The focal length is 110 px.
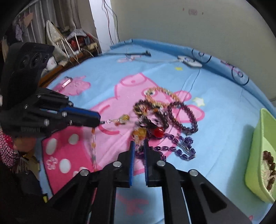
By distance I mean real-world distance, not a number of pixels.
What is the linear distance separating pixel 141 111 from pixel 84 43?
0.753 m

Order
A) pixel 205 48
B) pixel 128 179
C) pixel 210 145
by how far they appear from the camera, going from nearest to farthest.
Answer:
pixel 128 179 < pixel 210 145 < pixel 205 48

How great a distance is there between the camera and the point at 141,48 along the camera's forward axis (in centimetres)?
44.5

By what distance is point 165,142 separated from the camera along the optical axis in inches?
5.80

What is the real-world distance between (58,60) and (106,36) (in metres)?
0.377

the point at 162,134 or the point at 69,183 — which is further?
the point at 162,134

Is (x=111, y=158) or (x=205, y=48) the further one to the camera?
(x=205, y=48)

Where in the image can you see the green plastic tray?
(255, 155)

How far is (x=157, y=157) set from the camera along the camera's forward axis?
8.9cm

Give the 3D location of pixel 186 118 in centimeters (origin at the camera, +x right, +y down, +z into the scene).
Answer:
(8.1, 0.0, 16.9)

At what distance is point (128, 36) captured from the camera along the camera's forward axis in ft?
1.654

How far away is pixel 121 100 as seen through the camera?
21.5 centimetres

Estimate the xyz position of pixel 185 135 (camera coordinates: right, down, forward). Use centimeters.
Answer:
(7.0, 2.6, 15.0)

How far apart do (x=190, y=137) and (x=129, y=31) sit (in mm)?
653

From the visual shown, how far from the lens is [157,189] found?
10.7 centimetres

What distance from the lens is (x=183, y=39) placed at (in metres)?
0.300

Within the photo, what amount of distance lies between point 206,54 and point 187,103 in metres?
0.244

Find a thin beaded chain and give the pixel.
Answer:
(110, 121)

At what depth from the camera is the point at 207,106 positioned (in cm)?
17.9
